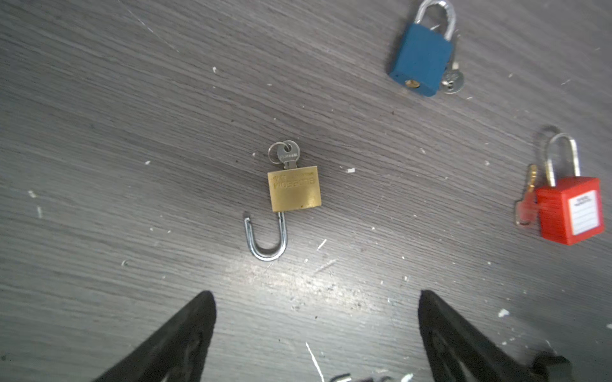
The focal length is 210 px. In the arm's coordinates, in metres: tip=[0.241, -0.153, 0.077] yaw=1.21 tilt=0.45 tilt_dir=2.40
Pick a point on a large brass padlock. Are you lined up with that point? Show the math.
Large brass padlock: pixel (294, 188)
Spot straight below the gripper: (295, 249)
Offset right in the picture ~ -0.002 m
Offset up in the picture ~ 0.044 m
Picture right, in the arm's axes = (cos(yaw), sin(yaw)) = (cos(1.21), sin(1.21)) = (0.353, 0.936)
Picture up, in the arm's axes = (-sin(yaw), cos(yaw)) = (-0.936, 0.353)
Move = offset right * picture right + offset up * picture up = -0.002 * (0.353, 0.936) + 0.044 * (-0.936, 0.353) = (-0.042, 0.014) m
Goal = tip + move = (0.241, -0.153) + (-0.042, 0.014) = (0.199, -0.139) m
Distance to move = sqrt((-0.042)**2 + 0.014**2) = 0.044 m
Lined up (within 0.02 m)? 0.044 >= 0.02, so no
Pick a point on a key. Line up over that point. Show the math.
Key: pixel (287, 154)
Spot straight below the gripper: (295, 249)
Offset right in the picture ~ -0.006 m
Offset up in the picture ~ 0.066 m
Picture right, in the arm's axes = (cos(yaw), sin(yaw)) = (cos(1.21), sin(1.21)) = (0.353, 0.936)
Picture up, in the arm's axes = (-sin(yaw), cos(yaw)) = (-0.936, 0.353)
Move = offset right * picture right + offset up * picture up = -0.006 * (0.353, 0.936) + 0.066 * (-0.936, 0.353) = (-0.064, 0.018) m
Goal = tip + move = (0.241, -0.153) + (-0.064, 0.018) = (0.177, -0.135) m
Distance to move = sqrt((-0.064)**2 + 0.018**2) = 0.066 m
Already lined up (within 0.02 m)? 0.066 >= 0.02, so no
